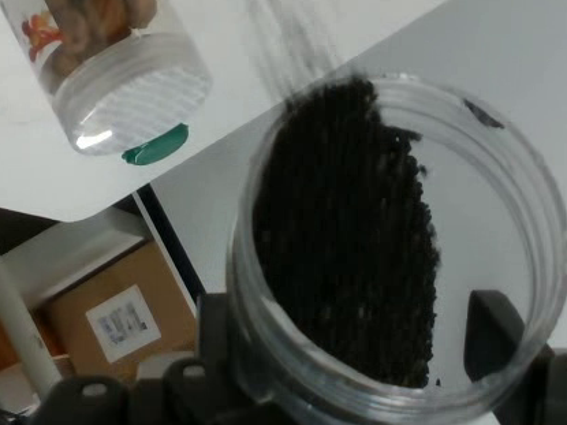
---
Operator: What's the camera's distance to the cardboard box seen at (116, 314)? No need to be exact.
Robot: 1296 mm.
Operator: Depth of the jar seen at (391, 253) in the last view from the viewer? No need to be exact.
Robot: 190 mm.
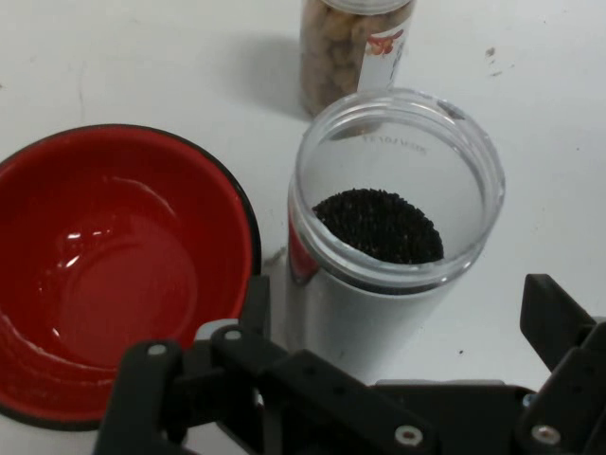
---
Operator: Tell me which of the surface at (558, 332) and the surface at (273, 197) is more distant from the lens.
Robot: The surface at (273, 197).
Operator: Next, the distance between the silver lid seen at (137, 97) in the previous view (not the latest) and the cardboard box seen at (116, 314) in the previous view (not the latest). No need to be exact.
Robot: 1018 mm.
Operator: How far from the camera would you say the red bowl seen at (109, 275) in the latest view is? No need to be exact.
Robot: 332 mm.
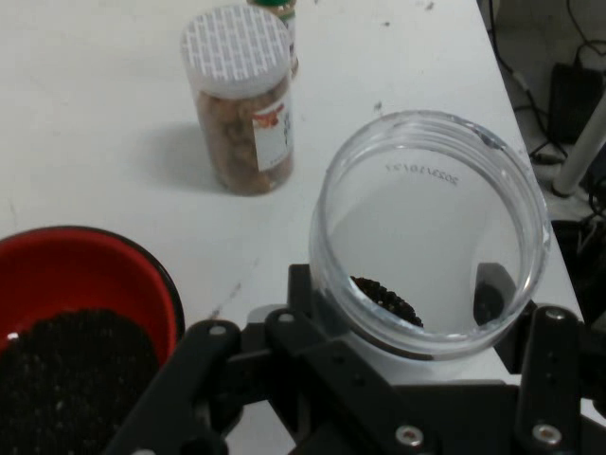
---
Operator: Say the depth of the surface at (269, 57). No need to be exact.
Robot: 331 mm.
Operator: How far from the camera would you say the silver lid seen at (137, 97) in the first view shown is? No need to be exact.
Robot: 322 mm.
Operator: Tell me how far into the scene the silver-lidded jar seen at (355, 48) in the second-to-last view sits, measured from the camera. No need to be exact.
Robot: 319 mm.
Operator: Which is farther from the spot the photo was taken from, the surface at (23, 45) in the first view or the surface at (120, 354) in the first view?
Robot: The surface at (120, 354) in the first view.
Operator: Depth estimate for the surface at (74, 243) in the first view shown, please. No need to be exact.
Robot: 1195 mm.
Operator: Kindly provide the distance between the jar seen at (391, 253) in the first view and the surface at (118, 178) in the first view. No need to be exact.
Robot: 592 mm.
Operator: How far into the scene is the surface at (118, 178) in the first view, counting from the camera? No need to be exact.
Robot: 754 mm.
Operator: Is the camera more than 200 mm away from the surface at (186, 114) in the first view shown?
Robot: Yep.
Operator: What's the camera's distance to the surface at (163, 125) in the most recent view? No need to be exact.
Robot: 463 mm.
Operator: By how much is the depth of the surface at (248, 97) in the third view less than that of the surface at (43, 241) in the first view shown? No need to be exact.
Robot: 865 mm.
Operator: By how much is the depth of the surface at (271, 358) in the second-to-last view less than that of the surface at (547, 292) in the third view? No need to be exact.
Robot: 251 mm.
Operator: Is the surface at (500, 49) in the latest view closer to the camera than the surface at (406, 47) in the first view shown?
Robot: Nope.
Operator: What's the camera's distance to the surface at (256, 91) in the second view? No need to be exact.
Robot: 399 mm.
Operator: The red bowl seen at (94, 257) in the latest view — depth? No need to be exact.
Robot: 346 mm.
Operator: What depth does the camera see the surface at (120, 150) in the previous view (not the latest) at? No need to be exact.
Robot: 314 mm.
